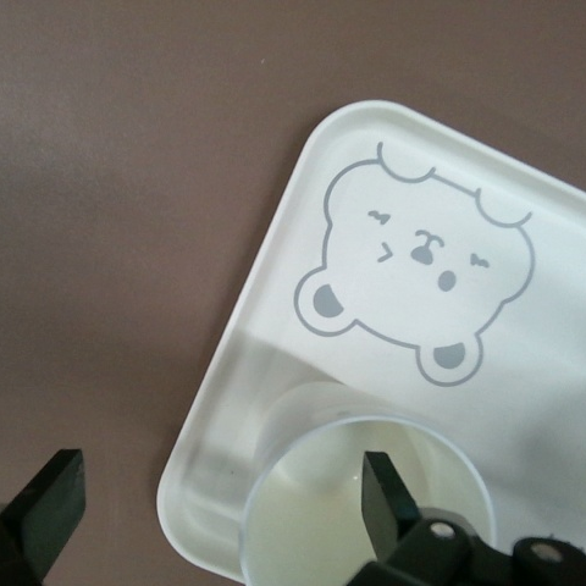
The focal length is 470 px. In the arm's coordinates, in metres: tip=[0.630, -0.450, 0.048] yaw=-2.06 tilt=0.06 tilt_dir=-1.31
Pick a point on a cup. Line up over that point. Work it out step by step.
Cup: pixel (304, 537)
Spot straight below the gripper: (225, 429)
Gap right in the image ~ 0.031 m
Gap up in the image ~ -0.035 m
Image right, in the arm's axes = (cos(yaw), sin(yaw)) = (cos(-2.06), sin(-2.06)) = (-0.470, -0.883)
Image up, in the arm's axes = (-sin(yaw), cos(yaw)) = (0.883, -0.470)
Move = gap right * image right + gap up * image up = 0.031 * (-0.470, -0.883) + (-0.035) * (0.883, -0.470) = (-0.045, -0.011) m
New position = tip + move = (0.630, -0.450) + (-0.045, -0.011) = (0.585, -0.461) m
Length of the move = sqrt((-0.045)**2 + (-0.011)**2) = 0.046 m
Already lined up (within 0.02 m)? 0.046 >= 0.02, so no
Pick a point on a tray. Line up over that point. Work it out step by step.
Tray: pixel (432, 275)
Spot straight below the gripper: (225, 429)
Gap right in the image ~ 0.096 m
Gap up in the image ~ 0.068 m
Image right, in the arm's axes = (cos(yaw), sin(yaw)) = (cos(-2.06), sin(-2.06)) = (-0.470, -0.883)
Image up, in the arm's axes = (-sin(yaw), cos(yaw)) = (0.883, -0.470)
Move = gap right * image right + gap up * image up = 0.096 * (-0.470, -0.883) + 0.068 * (0.883, -0.470) = (0.015, -0.117) m
New position = tip + move = (0.630, -0.450) + (0.015, -0.117) = (0.645, -0.567) m
Length of the move = sqrt(0.015**2 + (-0.117)**2) = 0.118 m
Already lined up (within 0.02 m)? 0.118 >= 0.02, so no
